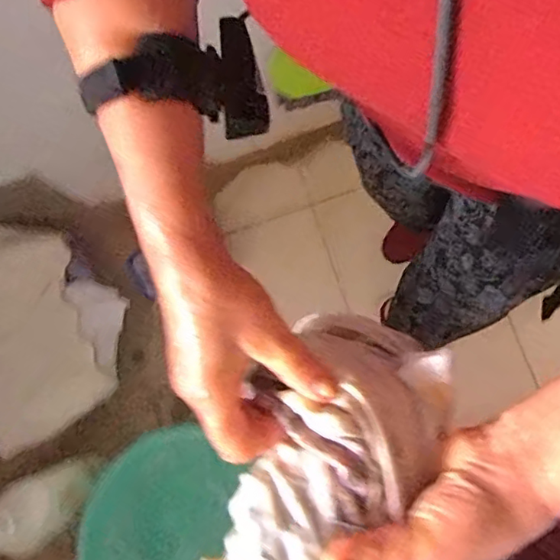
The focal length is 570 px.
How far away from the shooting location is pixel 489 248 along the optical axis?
608mm

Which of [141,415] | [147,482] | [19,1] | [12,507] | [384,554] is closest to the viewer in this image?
[384,554]

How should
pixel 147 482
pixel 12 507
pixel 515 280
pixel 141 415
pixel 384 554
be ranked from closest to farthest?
1. pixel 384 554
2. pixel 515 280
3. pixel 12 507
4. pixel 147 482
5. pixel 141 415

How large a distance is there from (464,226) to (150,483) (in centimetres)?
72.8

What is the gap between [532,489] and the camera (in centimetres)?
27.9

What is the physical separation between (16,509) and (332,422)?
2.740 feet

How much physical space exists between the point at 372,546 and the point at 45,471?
2.874ft

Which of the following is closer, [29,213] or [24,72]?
[24,72]

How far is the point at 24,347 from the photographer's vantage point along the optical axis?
1.10 m

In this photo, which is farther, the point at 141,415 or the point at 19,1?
the point at 141,415

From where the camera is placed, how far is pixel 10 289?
1125 millimetres

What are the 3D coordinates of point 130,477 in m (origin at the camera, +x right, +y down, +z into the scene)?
(-0.263, 0.347, 1.016)

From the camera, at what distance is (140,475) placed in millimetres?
1026

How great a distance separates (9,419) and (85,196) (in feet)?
1.45

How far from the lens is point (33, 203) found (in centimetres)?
110.7

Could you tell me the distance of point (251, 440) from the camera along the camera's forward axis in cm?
32.3

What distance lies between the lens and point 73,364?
1.10 metres

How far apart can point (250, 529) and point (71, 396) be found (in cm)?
85.7

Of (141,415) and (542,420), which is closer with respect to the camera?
(542,420)

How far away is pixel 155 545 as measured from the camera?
1008mm

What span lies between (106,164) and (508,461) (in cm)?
99.6

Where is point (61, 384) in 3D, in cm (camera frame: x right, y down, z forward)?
(-41.4, 19.8, 109.4)

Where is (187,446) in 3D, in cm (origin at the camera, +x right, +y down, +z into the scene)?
(-17.2, 30.8, 107.2)
